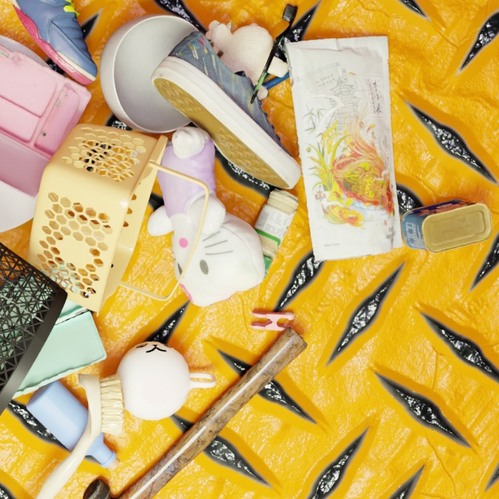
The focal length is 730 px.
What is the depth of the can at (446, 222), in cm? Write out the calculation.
Edges: (402, 236), (490, 215)
Actual size ≈ 11.6 cm
Size in pixels = √((490 − 402)² + (236 − 215)²) = 90 px
Depth = focal length × actual size / size in pixels = 730 × 11.6 / 90 = 94.1 cm
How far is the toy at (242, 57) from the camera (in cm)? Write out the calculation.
Edges: (212, 20), (257, 82)
Actual size ≈ 9.1 cm
Size in pixels = √((257 − 212)² + (82 − 20)²) = 77 px
Depth = focal length × actual size / size in pixels = 730 × 9.1 / 77 = 86.3 cm
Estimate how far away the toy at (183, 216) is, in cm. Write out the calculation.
Edges: (173, 132), (249, 289)
Actual size ≈ 20.3 cm
Size in pixels = √((249 − 173)² + (289 − 132)²) = 174 px
Depth = focal length × actual size / size in pixels = 730 × 20.3 / 174 = 85.2 cm
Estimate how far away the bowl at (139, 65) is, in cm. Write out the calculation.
Edges: (149, 14), (149, 133)
Actual size ≈ 13.6 cm
Size in pixels = 133 − 14 = 119 px
Depth = focal length × actual size / size in pixels = 730 × 13.6 / 119 = 83.4 cm
